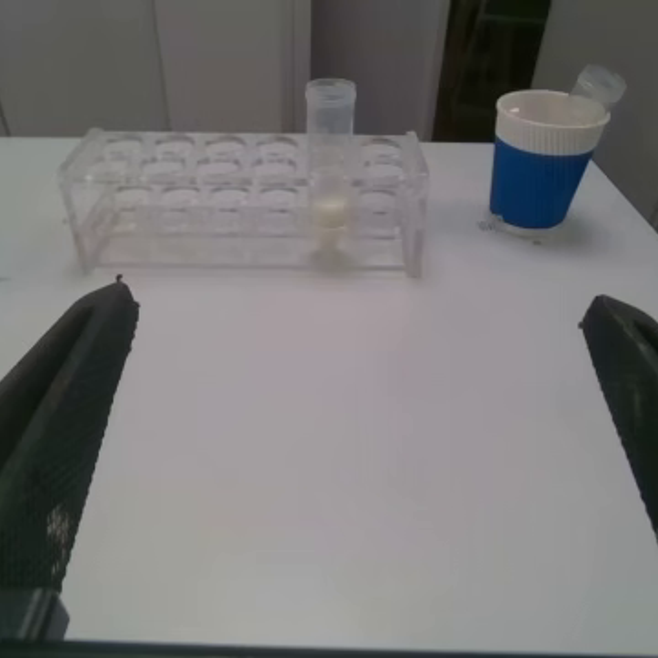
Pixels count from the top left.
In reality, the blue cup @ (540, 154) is 6.5 centimetres wide.
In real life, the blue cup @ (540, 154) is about 10.5 centimetres long.
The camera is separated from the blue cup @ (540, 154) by 41.3 centimetres.
